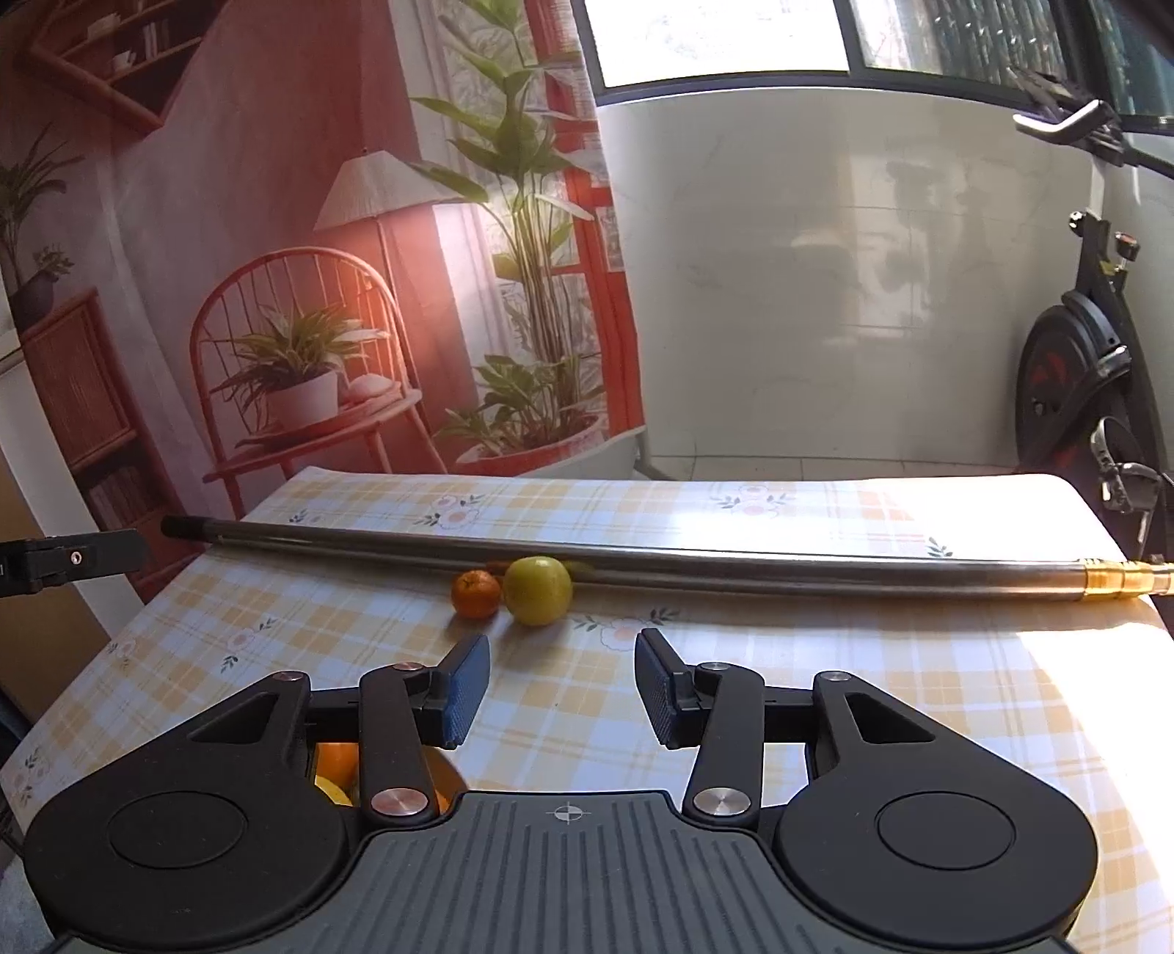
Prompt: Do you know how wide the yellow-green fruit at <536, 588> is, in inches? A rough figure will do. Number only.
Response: 2

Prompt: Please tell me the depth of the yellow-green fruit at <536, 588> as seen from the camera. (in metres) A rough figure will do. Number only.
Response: 0.35

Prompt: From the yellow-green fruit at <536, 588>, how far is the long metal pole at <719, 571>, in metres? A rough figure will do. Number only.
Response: 0.12

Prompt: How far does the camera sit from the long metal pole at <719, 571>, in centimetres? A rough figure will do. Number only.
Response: 35

